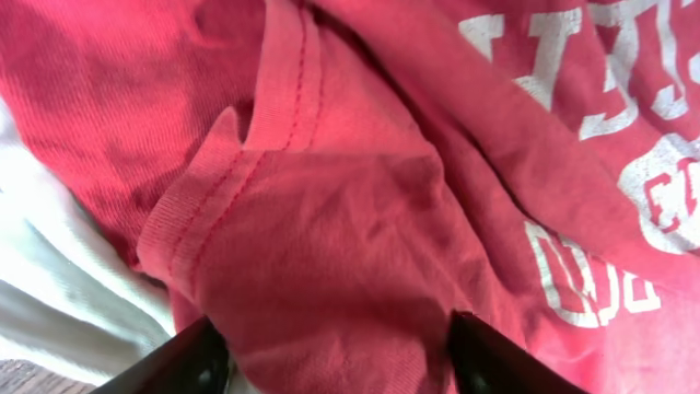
- Estimate depth: pixel (548, 196).
(A) 23.4 cm (B) 3.2 cm (C) 12.0 cm (D) 6.2 cm
- C
- Which sits in front relative to the camera, pixel (550, 264) or pixel (67, 271)?
(A) pixel (550, 264) (B) pixel (67, 271)
- B
- Determine whether pixel (131, 44) or pixel (550, 57) is closer to the camera.
(A) pixel (131, 44) (B) pixel (550, 57)
- A
- For this image, determine the depth of pixel (286, 217).
(A) 9.0 cm (B) 5.1 cm
- A
- I'd like the distance from the camera to pixel (471, 87).
(A) 2.5 cm (B) 5.0 cm (C) 19.9 cm (D) 10.0 cm
- D
- What's the spatial distance between pixel (131, 44) and pixel (471, 87)?
(A) 18.9 cm (B) 8.8 cm
- B
- How far apart, point to point, are pixel (548, 196) and pixel (67, 271)?
(A) 28.9 cm (B) 13.9 cm (C) 6.7 cm (D) 60.0 cm
- B
